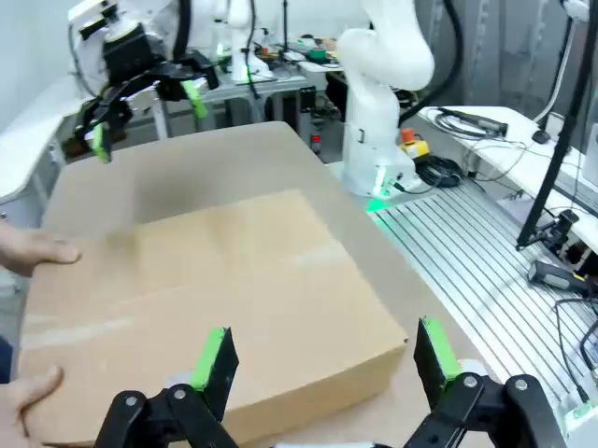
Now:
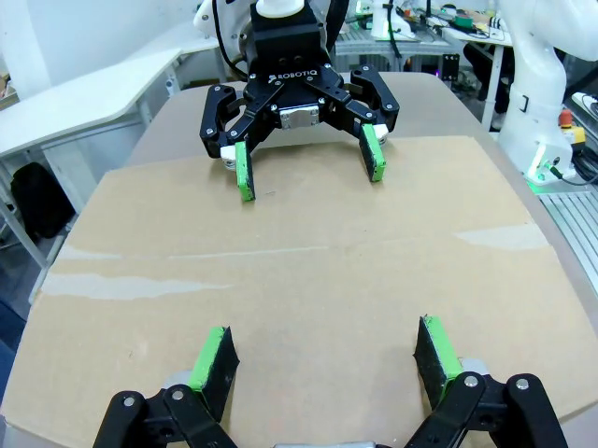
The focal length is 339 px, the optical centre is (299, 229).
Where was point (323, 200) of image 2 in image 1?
[196, 255]
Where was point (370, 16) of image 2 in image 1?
[230, 59]
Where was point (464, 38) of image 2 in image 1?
[319, 70]
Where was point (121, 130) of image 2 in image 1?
[19, 201]
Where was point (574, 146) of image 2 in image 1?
[416, 159]
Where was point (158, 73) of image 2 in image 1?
[46, 143]
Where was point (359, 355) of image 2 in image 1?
hidden
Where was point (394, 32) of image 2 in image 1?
[253, 74]
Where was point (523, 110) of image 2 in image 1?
[361, 141]
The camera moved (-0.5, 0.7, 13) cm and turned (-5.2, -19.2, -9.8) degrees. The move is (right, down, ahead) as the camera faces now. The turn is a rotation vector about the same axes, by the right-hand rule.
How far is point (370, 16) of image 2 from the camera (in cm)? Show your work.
Same point in image 1: (230, 59)
Lens distortion: too large to triangulate
Depth by eye ≈ 175.9 cm
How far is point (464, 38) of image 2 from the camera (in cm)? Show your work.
Same point in image 1: (319, 70)
Lens distortion: too large to triangulate
Depth by eye ≈ 133.6 cm
